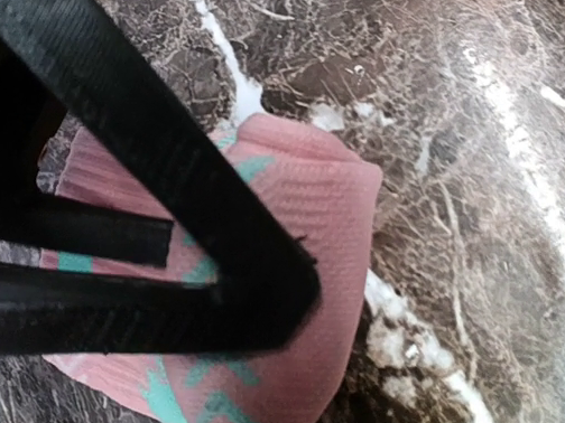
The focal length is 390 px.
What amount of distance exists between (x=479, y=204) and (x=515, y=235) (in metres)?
0.013

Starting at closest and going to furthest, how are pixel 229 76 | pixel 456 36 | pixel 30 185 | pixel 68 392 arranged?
pixel 30 185 < pixel 456 36 < pixel 229 76 < pixel 68 392

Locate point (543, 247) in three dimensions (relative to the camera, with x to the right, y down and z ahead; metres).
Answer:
(0.068, 0.010, 0.085)

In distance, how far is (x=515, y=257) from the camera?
88mm

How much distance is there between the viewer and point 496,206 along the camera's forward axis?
0.091 metres

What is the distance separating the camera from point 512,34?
0.091m

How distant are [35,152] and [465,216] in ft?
0.360

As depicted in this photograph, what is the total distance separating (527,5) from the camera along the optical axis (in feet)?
0.291

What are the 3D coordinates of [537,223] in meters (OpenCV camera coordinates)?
(0.067, 0.003, 0.086)

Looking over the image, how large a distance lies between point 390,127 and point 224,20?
75 millimetres

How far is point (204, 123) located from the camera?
0.423 feet

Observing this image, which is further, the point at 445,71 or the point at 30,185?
the point at 445,71

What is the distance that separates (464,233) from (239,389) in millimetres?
68

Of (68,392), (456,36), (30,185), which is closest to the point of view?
(30,185)

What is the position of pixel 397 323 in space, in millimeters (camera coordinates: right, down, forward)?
(31, 30, 99)

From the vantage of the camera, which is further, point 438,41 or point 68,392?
point 68,392

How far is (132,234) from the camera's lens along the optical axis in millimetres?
84

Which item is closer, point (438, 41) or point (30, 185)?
point (30, 185)

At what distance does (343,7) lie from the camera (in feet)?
0.368

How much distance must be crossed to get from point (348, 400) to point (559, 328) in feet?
0.205

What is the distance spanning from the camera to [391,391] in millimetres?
97

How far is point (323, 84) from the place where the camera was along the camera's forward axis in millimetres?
113
